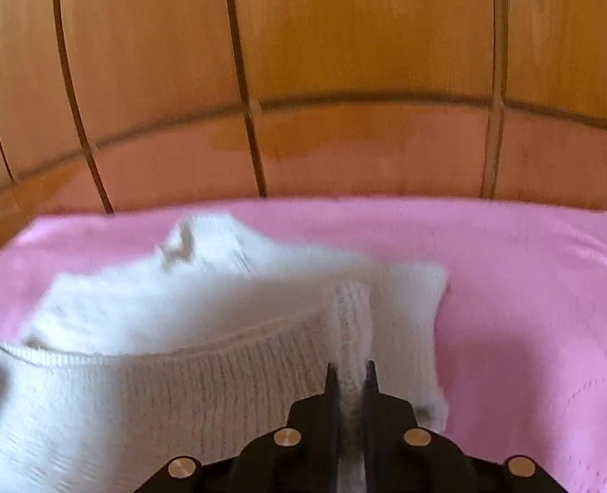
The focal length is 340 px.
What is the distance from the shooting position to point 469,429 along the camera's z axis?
0.583 feet

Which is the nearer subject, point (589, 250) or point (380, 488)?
point (380, 488)

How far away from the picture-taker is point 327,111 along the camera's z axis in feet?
1.60

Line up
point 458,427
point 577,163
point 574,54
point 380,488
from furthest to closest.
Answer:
point 577,163
point 574,54
point 458,427
point 380,488

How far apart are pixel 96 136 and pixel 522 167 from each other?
79.4 centimetres

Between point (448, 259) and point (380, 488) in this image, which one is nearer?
point (380, 488)

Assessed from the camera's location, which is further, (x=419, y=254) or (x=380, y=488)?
(x=419, y=254)

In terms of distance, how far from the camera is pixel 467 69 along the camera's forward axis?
39.1cm

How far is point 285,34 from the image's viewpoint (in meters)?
0.43

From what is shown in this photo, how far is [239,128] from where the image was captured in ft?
1.75

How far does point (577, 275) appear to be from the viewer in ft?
0.95

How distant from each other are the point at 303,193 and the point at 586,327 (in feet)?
1.52

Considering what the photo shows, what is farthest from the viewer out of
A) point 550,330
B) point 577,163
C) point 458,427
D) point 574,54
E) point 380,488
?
point 577,163

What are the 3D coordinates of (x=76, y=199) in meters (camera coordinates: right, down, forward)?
(-0.560, -0.131, 0.688)

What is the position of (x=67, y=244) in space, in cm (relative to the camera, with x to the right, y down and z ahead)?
(-46.8, -2.1, 55.0)

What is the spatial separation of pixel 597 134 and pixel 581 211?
138mm

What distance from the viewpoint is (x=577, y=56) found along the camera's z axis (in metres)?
0.31

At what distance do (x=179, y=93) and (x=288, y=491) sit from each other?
1.957 ft

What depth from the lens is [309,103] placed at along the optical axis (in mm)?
486

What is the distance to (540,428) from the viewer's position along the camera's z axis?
0.532 ft

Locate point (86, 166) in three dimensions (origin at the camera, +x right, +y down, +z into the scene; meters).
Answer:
(-0.490, -0.193, 0.631)

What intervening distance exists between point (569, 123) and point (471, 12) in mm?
221

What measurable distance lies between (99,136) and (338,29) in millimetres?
503
